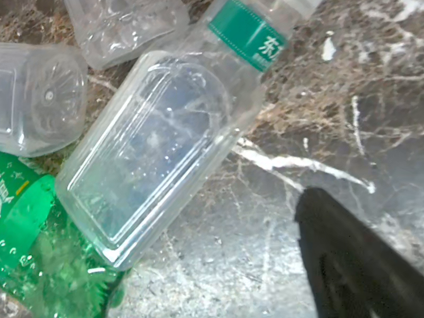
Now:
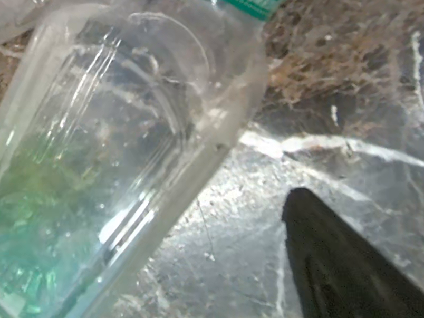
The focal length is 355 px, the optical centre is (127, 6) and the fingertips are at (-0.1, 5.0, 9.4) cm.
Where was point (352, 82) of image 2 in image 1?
[316, 123]
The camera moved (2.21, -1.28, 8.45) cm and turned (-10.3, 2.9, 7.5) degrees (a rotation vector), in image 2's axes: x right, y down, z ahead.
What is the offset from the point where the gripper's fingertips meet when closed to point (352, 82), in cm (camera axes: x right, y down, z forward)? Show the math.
Same point in image 1: (316, 123)
Lens distortion: small
With the camera's turn undone = (316, 123) rotated by (10.3, -2.9, -7.5) degrees = (296, 31)
Parallax in x = 296 - 352 = -56 px
Pixels from centre = 296 - 127 = 169 px
Depth = (focal length × move right - pixels from centre × move ahead) / parallax = (355 × 2.21 - 169 × 8.45) / (-56) = (784.55 - 1428.05) / (-56) = -643.5 / (-56) = 11.5 cm
Right of the camera ≈ 7.3 cm
Down from the camera ≈ 2.3 cm
From the fingertips = (right, down, depth) - fingertips = (7.3, 2.3, 11.5) - (-0.1, 5.0, 9.4) = (7.4, -2.7, 2.1) cm
Between the fingers? no
